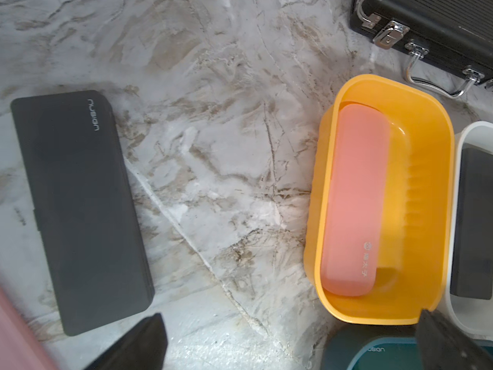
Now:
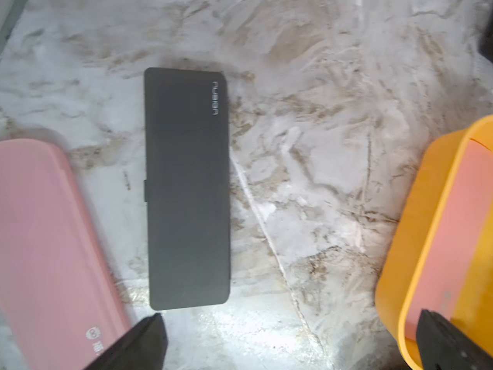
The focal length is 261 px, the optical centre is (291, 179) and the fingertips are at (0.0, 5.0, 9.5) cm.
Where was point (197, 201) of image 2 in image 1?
[98, 219]
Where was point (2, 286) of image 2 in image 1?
out of view
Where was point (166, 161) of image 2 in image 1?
[54, 186]
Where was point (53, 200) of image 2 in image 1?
out of view
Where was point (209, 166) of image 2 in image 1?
[104, 182]
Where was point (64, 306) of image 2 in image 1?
out of view
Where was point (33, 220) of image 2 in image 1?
out of view
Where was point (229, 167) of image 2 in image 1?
[129, 179]
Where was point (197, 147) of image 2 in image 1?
[86, 166]
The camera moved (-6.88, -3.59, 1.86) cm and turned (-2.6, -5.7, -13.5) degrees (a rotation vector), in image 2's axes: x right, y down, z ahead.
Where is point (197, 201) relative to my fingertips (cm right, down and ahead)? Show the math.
Match in image 1: (98, 219)
Lens distortion: small
With the camera's turn undone = (98, 219) rotated by (2.6, 5.7, 13.5) degrees = (133, 165)
Parallax in x = 133 - 197 = -64 px
Pixels from centre = 133 - 291 = -158 px
Depth = (focal length * move right - pixels from centre * move ahead) / parallax = (261 * (-6.88) - (-158) * 1.86) / (-64) = (-1795.68 - (-293.88)) / (-64) = -1501.8 / (-64) = 23.5 cm
Right of the camera = (x - centre x) * depth / focal length = (197 - 291) * 23.5 / 261 = -8.5 cm
Down from the camera = (y - centre y) * depth / focal length = (201 - 179) * 23.5 / 261 = 2.0 cm
From the fingertips = (right, down, depth) - fingertips = (-8.5, 2.0, 23.5) - (0.0, 5.0, 9.5) = (-8.5, -3.0, 14.0) cm
Would the fingertips close on that exact spot? no
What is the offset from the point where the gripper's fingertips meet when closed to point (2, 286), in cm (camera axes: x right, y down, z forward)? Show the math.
Match in image 1: out of view, so can't triangulate
Depth: about 20.9 cm
Right of the camera: about -23.2 cm
Down from the camera: about 8.0 cm
From the fingertips = (right, down, depth) - fingertips = (-23.2, 8.0, 20.9) - (0.0, 5.0, 9.5) = (-23.2, 3.0, 11.4) cm
Would the fingertips close on that exact spot? no
